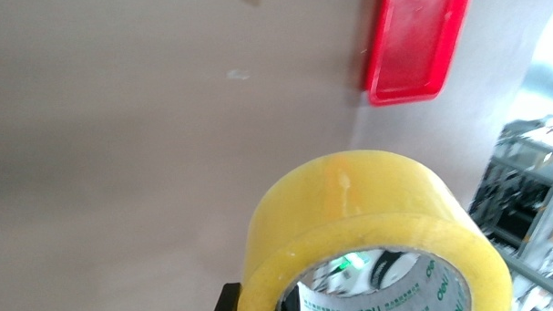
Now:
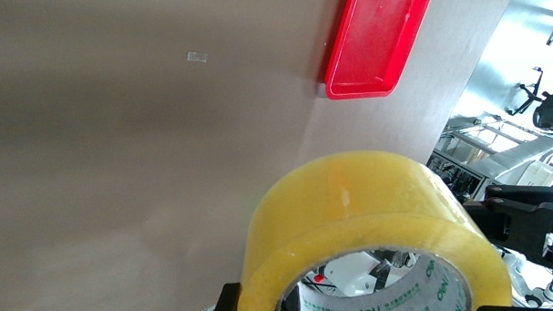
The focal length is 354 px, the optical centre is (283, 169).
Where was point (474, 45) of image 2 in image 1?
[526, 38]
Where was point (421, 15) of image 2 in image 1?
[463, 13]
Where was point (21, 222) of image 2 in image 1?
[85, 241]
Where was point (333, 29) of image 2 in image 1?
[371, 36]
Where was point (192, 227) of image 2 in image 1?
[244, 244]
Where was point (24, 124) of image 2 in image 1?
[85, 148]
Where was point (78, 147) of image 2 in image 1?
[133, 168]
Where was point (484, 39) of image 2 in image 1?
[538, 31]
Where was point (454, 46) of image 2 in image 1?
[503, 41]
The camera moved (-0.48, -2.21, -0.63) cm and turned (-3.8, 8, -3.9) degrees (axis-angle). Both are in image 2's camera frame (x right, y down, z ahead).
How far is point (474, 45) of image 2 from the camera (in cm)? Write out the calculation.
Same point in image 1: (526, 38)
Lens distortion: small
With the camera's turn undone = (526, 38) rotated by (3.8, -8, 3.9) degrees = (472, 37)
Parallax in y = 37 - 45 = -8 px, too small to triangulate
Depth by eye ≈ 116.2 cm
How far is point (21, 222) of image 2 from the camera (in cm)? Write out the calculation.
Same point in image 1: (85, 241)
Lens distortion: small
With the camera's turn undone = (85, 241) rotated by (3.8, -8, 3.9) degrees = (13, 206)
Parallax in y = 206 - 222 = -16 px
Pixels from centre = 206 - 169 = 37 px
Depth = (focal length × move down - pixels from centre × move ahead) / parallax = (354 × (-2.21) - 37 × (-0.63)) / (-16) = (-782.34 - (-23.31)) / (-16) = -759.03 / (-16) = 47.4 cm
